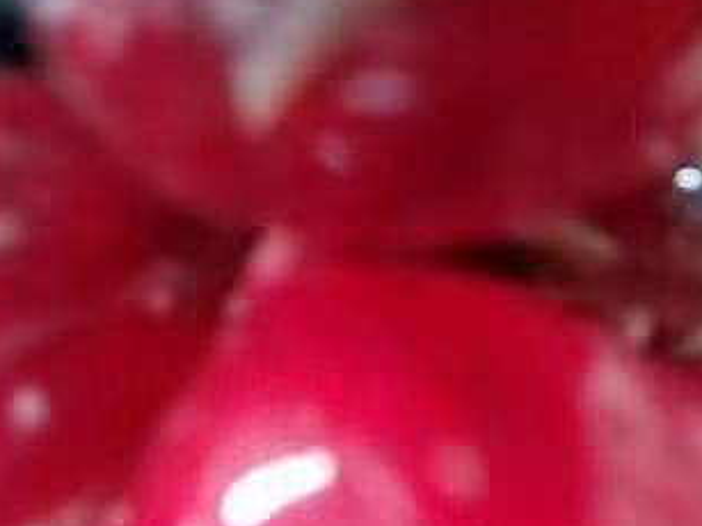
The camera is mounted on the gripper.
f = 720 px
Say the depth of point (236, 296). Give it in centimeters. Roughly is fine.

6 cm

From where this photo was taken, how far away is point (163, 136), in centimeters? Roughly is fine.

5 cm

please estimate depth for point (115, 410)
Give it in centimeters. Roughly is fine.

6 cm

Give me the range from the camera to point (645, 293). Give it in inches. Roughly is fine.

3 in

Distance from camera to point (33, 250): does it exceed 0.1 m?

nope

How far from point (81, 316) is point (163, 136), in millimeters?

16 mm

